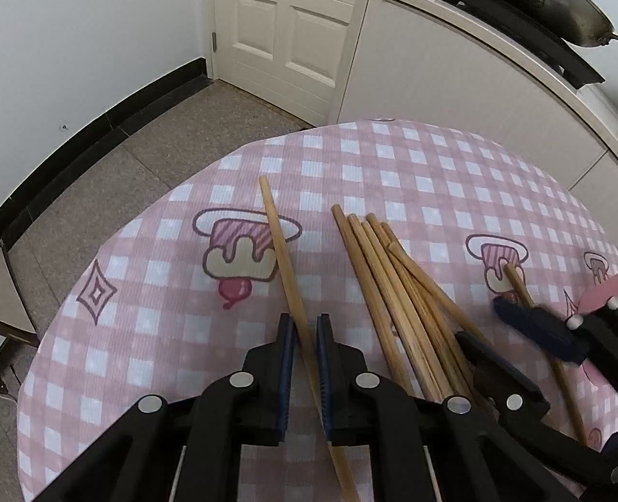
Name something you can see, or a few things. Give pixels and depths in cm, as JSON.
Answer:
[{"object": "round table", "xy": [421, 154], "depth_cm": 18.8}]

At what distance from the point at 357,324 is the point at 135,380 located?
0.103 m

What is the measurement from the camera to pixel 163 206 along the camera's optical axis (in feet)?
0.478

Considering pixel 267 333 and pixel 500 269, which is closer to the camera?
pixel 267 333

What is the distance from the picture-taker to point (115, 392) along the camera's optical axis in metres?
0.100

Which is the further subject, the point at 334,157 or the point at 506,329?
the point at 334,157

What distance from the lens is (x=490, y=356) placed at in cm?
10.7

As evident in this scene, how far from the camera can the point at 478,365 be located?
4.45 inches

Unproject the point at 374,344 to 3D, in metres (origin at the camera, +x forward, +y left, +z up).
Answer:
(0.127, -0.030, -0.042)

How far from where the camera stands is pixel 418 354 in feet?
0.403

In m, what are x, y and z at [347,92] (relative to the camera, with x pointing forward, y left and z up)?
(0.437, -0.065, 0.261)

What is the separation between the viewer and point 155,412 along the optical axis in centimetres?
6.2

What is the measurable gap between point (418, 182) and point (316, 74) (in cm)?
104.1

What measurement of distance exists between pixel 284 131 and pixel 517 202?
1125 millimetres

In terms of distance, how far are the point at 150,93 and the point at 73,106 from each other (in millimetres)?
405

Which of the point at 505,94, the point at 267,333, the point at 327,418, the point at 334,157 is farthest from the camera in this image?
the point at 505,94

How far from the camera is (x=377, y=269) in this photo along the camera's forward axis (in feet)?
0.460

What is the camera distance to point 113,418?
0.094m
